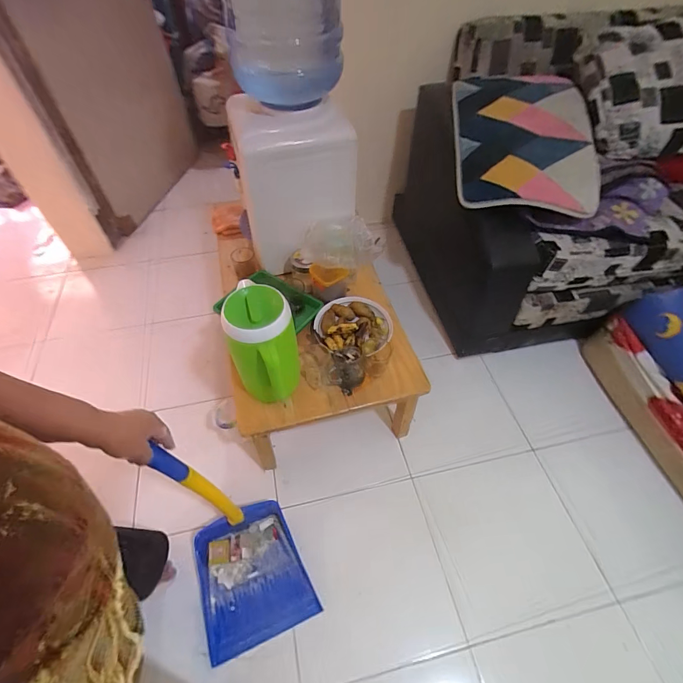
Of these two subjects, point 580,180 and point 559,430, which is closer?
point 580,180

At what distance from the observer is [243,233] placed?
1.249 m

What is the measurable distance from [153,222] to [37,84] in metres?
0.645

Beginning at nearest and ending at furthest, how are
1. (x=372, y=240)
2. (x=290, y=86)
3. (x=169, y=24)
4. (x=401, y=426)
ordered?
(x=290, y=86) < (x=372, y=240) < (x=401, y=426) < (x=169, y=24)

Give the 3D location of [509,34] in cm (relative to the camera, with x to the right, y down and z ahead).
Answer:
(55.8, -102.4, 124.7)

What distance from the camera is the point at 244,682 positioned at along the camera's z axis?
84.0 centimetres

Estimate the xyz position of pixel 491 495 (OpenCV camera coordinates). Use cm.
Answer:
(44.2, 45.2, 111.0)

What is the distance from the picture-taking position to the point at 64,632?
23.0 centimetres

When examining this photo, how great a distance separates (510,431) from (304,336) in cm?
70.9

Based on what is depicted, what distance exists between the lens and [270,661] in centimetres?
86.4

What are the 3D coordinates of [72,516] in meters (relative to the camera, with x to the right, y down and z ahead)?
(-0.173, 0.113, 0.239)

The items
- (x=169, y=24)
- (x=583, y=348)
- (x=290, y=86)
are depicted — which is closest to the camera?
(x=290, y=86)

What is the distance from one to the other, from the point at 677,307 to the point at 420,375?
2.466 feet

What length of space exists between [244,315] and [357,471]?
62.7cm

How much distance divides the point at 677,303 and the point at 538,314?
0.336 metres

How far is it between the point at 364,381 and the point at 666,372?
0.832m

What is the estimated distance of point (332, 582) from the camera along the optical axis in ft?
3.219

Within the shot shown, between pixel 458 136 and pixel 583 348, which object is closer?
pixel 458 136

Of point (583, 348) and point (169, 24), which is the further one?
point (169, 24)

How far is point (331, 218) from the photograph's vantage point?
1.037 meters

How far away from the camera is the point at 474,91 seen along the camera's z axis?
114.7 centimetres

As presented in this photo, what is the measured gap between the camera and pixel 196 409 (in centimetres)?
121.7

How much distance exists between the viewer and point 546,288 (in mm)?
1119
